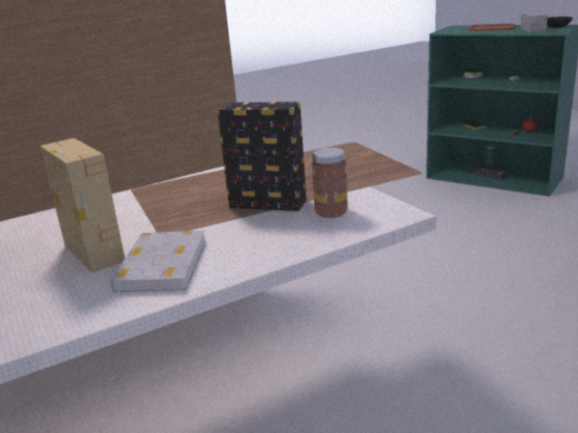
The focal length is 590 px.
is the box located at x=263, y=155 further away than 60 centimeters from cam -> yes
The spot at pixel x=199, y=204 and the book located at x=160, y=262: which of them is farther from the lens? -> the spot at pixel x=199, y=204
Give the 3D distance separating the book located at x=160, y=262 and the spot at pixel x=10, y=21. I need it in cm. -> 87 centimeters
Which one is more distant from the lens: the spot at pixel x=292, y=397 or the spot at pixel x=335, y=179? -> the spot at pixel x=292, y=397
